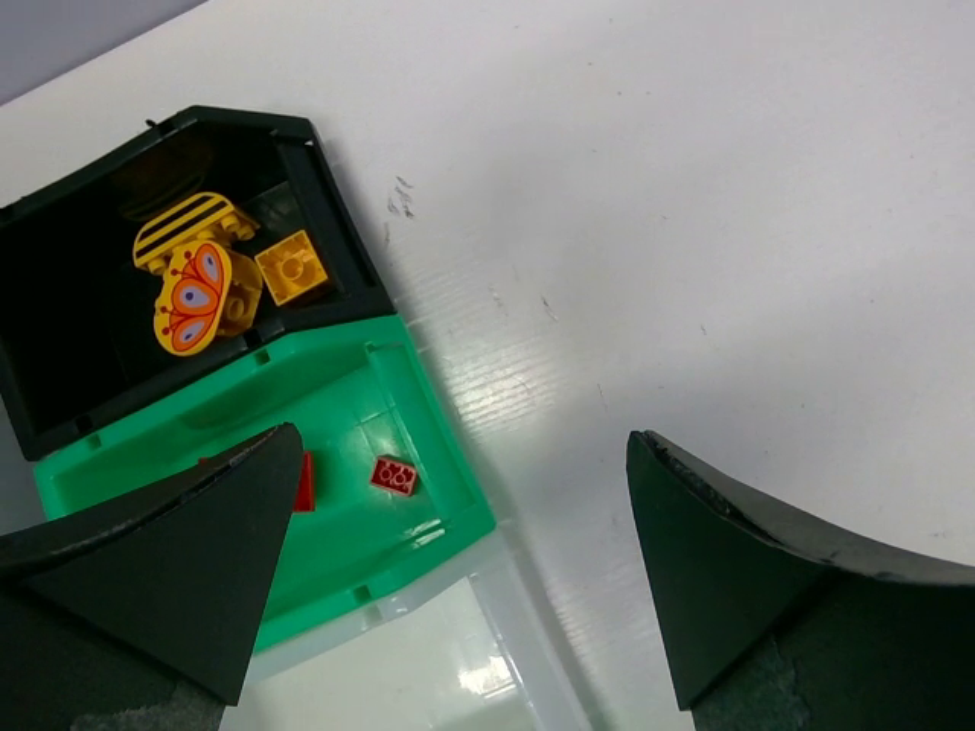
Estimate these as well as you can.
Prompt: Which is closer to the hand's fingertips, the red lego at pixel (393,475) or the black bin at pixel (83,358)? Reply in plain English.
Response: It would be the red lego.

